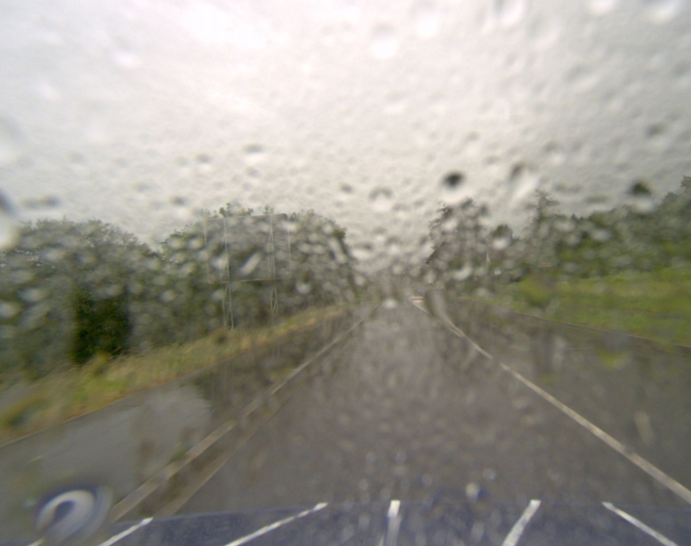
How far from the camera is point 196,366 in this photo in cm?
868

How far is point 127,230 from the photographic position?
33034mm

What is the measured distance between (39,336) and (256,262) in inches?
618

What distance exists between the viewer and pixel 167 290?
28.1m

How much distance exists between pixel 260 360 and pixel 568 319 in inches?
423

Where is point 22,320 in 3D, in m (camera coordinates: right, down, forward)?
(-18.58, 2.90, 26.66)

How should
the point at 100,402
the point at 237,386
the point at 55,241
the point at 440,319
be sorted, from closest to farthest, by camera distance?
1. the point at 100,402
2. the point at 237,386
3. the point at 440,319
4. the point at 55,241

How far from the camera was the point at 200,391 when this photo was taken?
23.1ft

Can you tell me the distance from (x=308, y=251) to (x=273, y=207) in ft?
39.2

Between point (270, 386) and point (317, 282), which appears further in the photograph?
point (317, 282)

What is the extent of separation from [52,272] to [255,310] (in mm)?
16483

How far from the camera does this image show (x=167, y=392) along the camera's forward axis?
717 cm

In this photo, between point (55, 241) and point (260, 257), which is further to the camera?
point (55, 241)

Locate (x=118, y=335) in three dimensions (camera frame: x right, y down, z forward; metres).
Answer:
(-15.47, 4.47, 30.83)

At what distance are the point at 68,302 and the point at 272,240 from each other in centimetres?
1578

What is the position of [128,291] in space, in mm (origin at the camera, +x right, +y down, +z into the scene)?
(-14986, 1402, 31310)

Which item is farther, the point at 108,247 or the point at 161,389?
the point at 108,247

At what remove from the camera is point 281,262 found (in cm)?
1802

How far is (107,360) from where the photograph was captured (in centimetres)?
2864

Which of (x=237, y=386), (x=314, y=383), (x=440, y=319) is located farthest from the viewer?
(x=440, y=319)

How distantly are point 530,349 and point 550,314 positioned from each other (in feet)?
25.1

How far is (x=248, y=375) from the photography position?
8027 mm

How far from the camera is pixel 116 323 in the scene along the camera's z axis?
2791 cm
